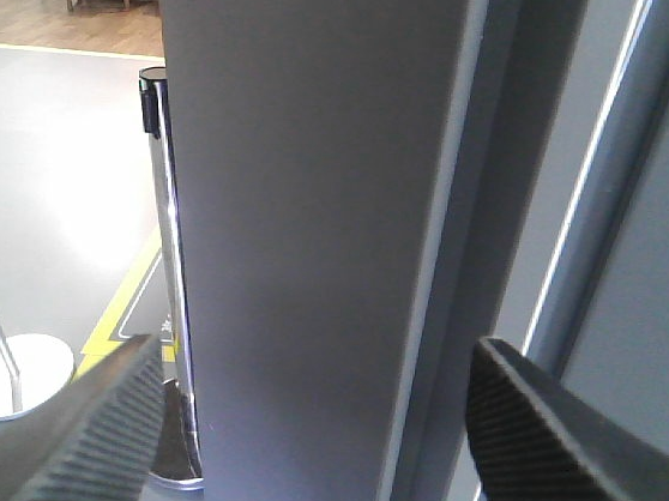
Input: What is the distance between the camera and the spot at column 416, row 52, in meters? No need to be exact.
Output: Around 0.19 meters
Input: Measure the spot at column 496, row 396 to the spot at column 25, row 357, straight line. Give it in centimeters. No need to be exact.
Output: Around 162 centimeters
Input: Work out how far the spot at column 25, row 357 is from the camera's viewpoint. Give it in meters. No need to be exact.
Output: Around 1.49 meters
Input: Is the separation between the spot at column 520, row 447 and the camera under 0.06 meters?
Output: No
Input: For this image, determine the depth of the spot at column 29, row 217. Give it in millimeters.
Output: Around 2120 millimeters
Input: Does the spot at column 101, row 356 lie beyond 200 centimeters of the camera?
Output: No
